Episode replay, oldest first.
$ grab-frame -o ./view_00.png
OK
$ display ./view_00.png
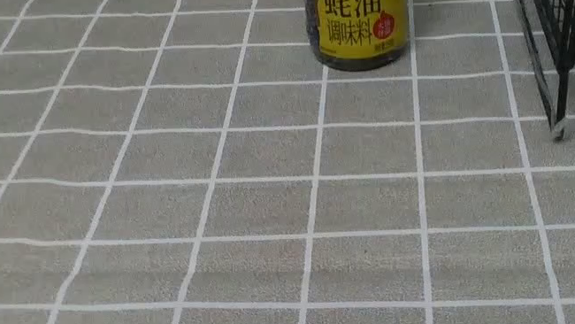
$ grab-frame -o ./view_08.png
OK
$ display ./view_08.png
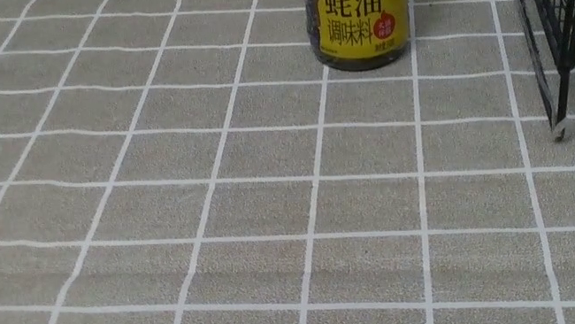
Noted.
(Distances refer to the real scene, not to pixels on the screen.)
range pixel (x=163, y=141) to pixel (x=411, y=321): 16.7cm
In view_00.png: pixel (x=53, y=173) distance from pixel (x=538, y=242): 22.8cm
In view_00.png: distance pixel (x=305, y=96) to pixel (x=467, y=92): 8.5cm
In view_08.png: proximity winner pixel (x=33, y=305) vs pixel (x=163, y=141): Pixel (x=33, y=305)
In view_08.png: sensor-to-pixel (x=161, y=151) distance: 40.0cm
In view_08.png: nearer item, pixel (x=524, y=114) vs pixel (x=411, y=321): Pixel (x=411, y=321)
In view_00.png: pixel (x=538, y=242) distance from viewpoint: 32.4cm
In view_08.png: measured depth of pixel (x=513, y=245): 32.5cm
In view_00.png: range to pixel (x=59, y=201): 37.6cm
